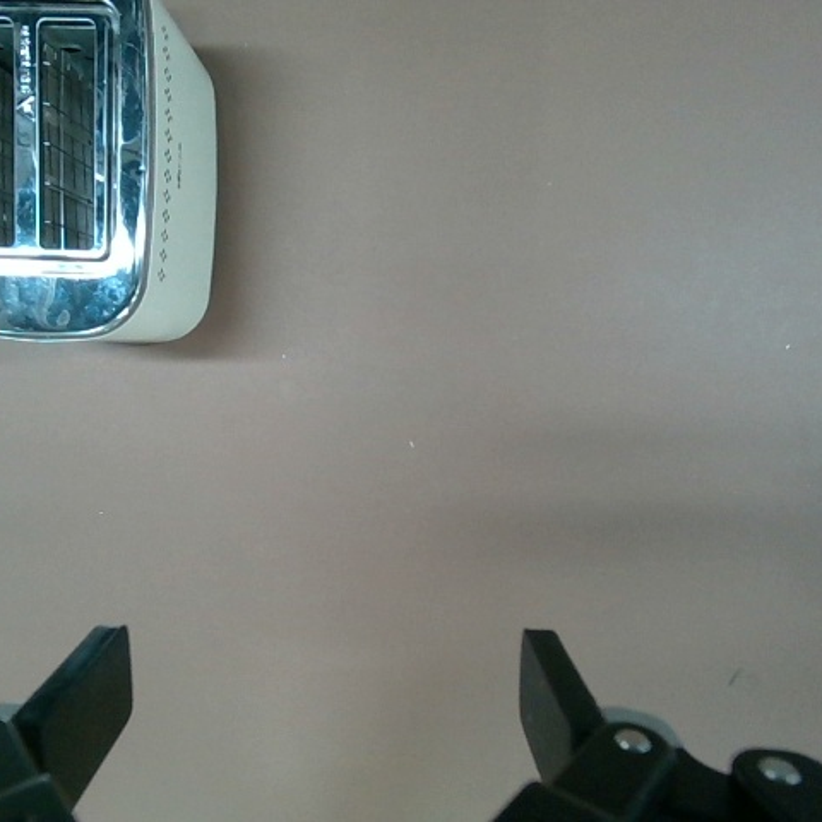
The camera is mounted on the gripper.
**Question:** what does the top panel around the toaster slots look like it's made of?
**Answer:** It looks like shiny, polished metal.

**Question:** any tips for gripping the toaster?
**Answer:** Grip the outer body, avoid the slots

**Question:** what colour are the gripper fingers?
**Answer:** Black

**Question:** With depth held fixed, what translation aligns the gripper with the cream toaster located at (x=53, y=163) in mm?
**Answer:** 199mm left and 207mm up

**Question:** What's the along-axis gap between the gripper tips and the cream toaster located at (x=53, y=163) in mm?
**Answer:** About 294mm

